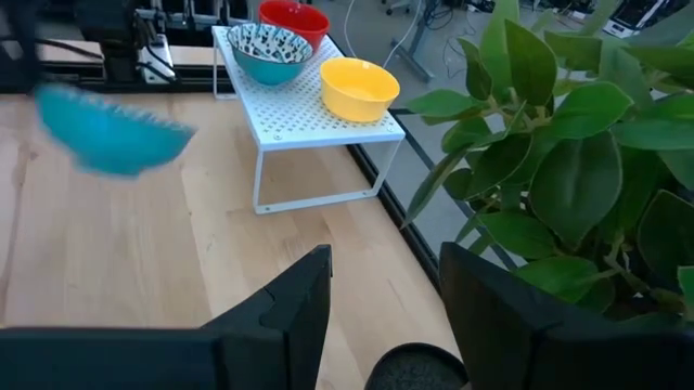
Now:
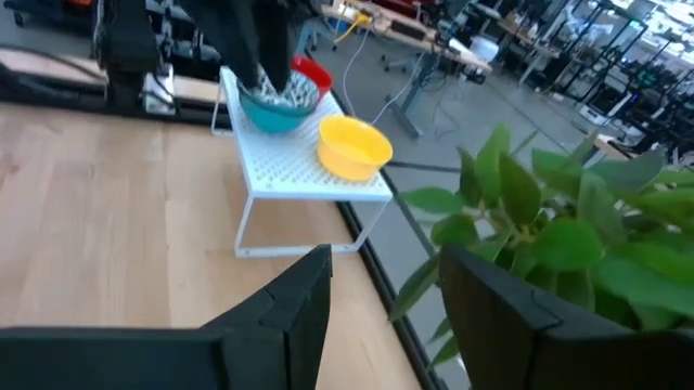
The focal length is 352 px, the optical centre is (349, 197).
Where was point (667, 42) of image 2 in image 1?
out of view
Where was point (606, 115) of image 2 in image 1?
[634, 27]
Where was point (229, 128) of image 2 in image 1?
[231, 89]
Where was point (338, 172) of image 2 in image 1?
[346, 116]
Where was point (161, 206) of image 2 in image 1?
[177, 174]
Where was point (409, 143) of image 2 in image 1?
[420, 87]
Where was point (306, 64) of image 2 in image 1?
[297, 6]
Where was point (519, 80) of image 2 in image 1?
[534, 3]
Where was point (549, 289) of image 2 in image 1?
[570, 165]
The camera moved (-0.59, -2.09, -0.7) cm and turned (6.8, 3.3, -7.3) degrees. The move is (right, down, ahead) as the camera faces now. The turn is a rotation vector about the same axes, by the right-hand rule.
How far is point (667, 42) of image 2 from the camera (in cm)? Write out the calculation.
Same point in image 1: out of view, so can't triangulate
Depth by eye ≈ 404.9 cm
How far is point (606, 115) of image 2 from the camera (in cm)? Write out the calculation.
Same point in image 1: (634, 27)
Lens distortion: small
With the camera's turn undone = (634, 27) rotated by (-6.8, -3.3, 7.3) degrees = (606, 114)
Parallax in y = 114 − 115 = -1 px, too small to triangulate
Depth by eye ≈ 460.4 cm
